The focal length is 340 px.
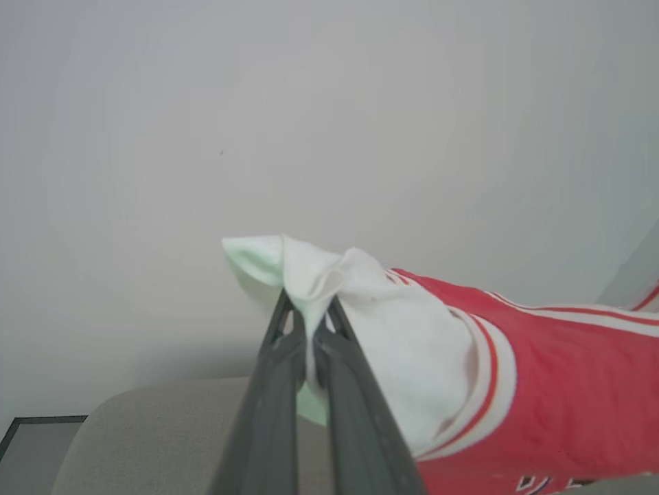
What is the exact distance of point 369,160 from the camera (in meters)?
0.472

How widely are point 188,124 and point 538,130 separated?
1.566ft

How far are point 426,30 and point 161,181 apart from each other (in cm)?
37.5

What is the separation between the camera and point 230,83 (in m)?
0.382

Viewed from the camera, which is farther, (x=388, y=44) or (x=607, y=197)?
(x=607, y=197)

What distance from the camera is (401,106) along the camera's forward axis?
434mm

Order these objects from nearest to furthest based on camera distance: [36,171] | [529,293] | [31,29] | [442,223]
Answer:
1. [31,29]
2. [36,171]
3. [442,223]
4. [529,293]

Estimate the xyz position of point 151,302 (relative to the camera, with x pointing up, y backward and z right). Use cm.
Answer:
(-9.3, -55.9, -30.3)

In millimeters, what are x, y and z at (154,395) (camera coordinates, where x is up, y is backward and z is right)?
(-214, -478, -253)

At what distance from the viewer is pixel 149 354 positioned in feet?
2.073

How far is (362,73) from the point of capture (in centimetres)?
40.1

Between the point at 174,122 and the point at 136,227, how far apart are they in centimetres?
17.2

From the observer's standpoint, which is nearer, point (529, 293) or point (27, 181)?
point (27, 181)

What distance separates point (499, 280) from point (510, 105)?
333 millimetres

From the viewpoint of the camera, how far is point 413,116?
44.4 centimetres

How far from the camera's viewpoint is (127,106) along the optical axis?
1.241 feet

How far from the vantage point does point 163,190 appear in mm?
448

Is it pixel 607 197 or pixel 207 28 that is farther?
pixel 607 197

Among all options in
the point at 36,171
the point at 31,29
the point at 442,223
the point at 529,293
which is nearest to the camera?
the point at 31,29

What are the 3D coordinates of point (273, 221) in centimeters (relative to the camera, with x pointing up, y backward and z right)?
(3.9, -50.3, -8.5)

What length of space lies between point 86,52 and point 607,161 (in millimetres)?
733

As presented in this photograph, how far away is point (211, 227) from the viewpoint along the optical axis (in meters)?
0.493

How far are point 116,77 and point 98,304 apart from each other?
1.227ft
